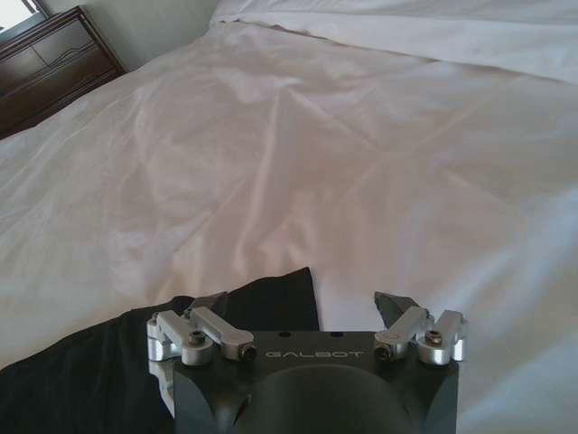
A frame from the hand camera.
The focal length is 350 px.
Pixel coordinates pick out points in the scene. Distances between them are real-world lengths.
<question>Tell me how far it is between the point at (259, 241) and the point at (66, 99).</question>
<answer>Approximately 279.6cm.</answer>
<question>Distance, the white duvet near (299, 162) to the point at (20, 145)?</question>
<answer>Approximately 100.8cm.</answer>
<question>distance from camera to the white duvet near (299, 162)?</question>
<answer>Approximately 39.3cm.</answer>
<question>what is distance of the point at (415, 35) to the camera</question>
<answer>Approximately 43.3cm.</answer>
